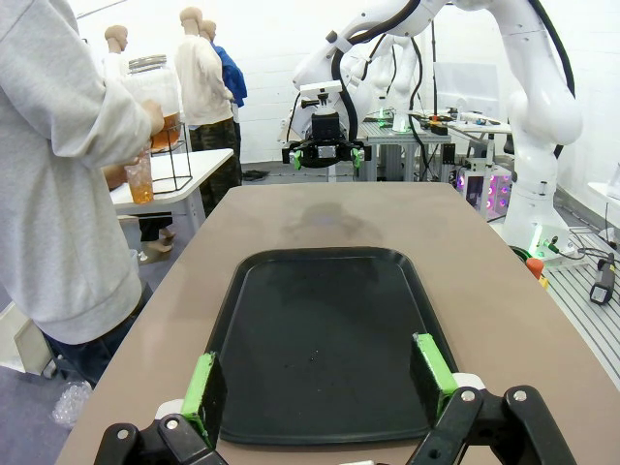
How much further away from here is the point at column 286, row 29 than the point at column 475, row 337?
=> Approximately 112.4 inches.
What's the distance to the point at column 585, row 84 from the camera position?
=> Roughly 87.1 inches.
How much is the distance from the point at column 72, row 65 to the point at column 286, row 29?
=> Close to 143.0 inches.
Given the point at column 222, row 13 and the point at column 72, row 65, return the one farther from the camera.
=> The point at column 222, row 13 is farther.
